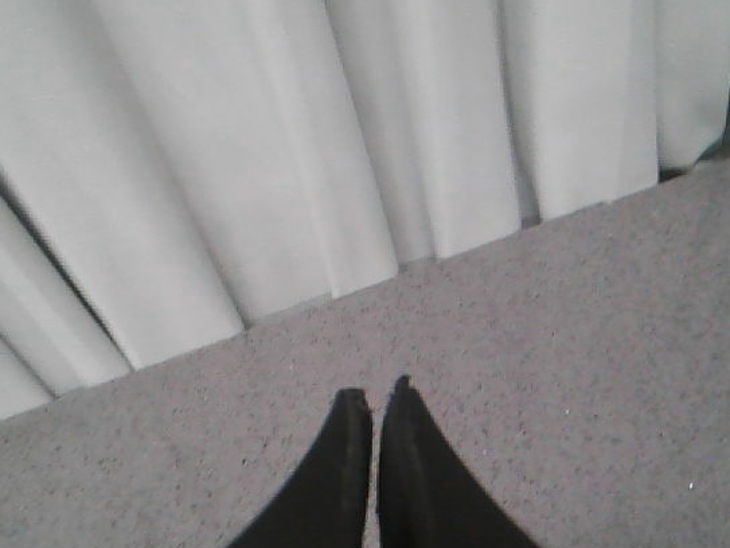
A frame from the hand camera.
**Question:** What's the distance from my viewpoint to the spot at (8, 222)? Reply in plain English.
**Answer:** About 48.1 centimeters.

**Question:** Is the spot at (84, 488) nearer to the camera than the spot at (27, 84), or the other way round? Reply in plain English.
**Answer:** It looks like the spot at (27, 84) is nearer.

**Question:** how far away is the spot at (542, 206) from the camera in this shot
Reply in plain English.
**Answer:** The depth is 66.7 centimeters.

**Question:** am i right that the spot at (375, 333) is further from camera than the spot at (287, 104)
**Answer:** yes

